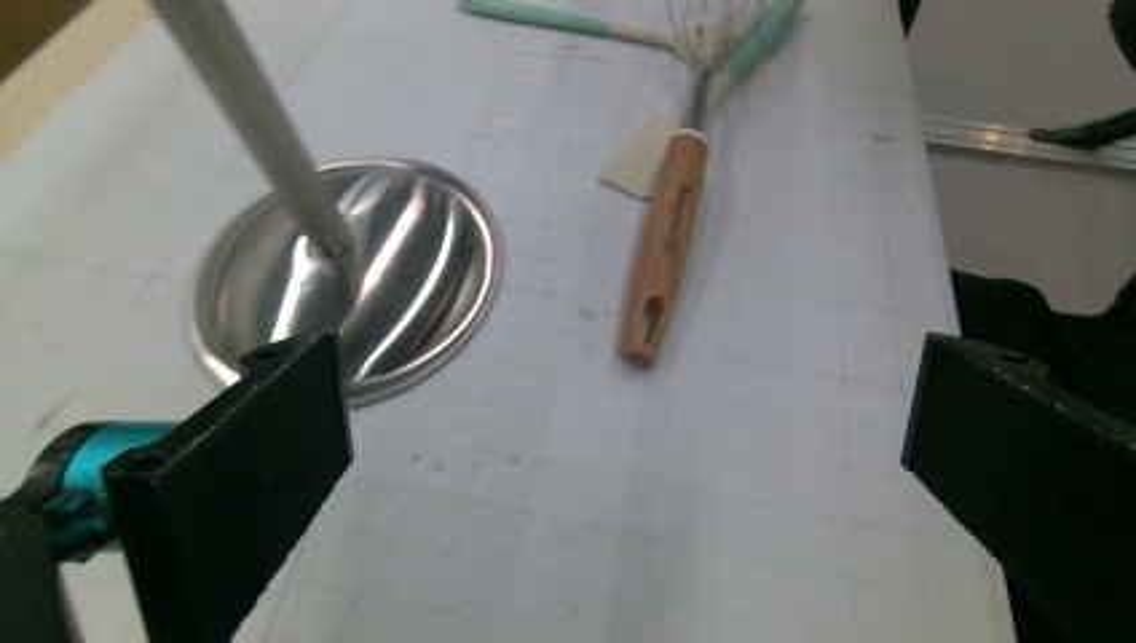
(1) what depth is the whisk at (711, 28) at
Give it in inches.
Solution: 14.2 in or so.
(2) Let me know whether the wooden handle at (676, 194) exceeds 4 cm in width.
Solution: No.
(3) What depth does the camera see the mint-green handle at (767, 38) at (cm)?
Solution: Estimated at 35.3 cm.
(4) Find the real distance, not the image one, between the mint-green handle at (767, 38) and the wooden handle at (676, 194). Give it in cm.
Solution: About 16.1 cm apart.
